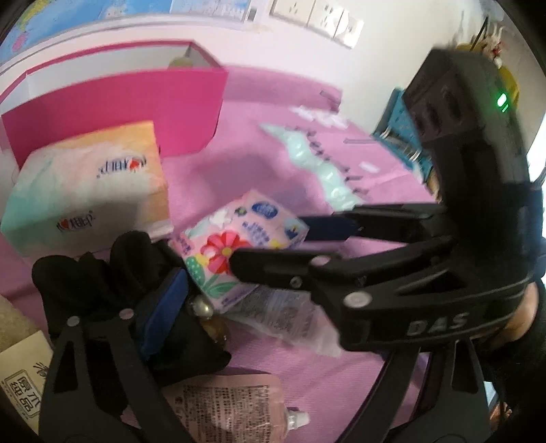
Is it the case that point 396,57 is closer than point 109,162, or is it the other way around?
point 109,162

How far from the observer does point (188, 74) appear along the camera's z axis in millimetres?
135

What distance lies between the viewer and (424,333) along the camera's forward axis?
0.132 feet

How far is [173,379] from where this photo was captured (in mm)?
64

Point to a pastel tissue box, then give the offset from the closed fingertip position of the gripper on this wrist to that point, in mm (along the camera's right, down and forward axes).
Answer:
(92, 184), offset (-96, -52, -43)

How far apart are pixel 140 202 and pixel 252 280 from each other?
0.247 feet

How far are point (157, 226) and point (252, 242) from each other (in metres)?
0.07

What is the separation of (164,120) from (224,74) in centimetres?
6.6

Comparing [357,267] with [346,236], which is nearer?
[357,267]

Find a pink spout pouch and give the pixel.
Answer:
(225, 406)

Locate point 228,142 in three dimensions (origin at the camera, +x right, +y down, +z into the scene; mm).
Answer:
(-43, -85, 235)

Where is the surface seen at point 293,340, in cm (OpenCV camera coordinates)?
(1.7, 7.7, 11.2)

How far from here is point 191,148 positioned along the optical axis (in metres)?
0.20

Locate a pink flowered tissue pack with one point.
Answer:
(239, 242)

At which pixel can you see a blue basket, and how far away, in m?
(403, 133), 0.635 m

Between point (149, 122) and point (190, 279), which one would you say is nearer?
point (190, 279)

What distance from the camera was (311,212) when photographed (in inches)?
7.78

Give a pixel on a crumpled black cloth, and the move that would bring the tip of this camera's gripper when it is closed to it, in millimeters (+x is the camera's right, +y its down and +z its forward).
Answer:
(102, 283), offset (-76, -3, -57)

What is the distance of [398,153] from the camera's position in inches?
25.65

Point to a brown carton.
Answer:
(24, 375)

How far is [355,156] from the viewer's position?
30.8 cm

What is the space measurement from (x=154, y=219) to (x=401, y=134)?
2.808 feet

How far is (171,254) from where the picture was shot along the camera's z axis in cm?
10.8
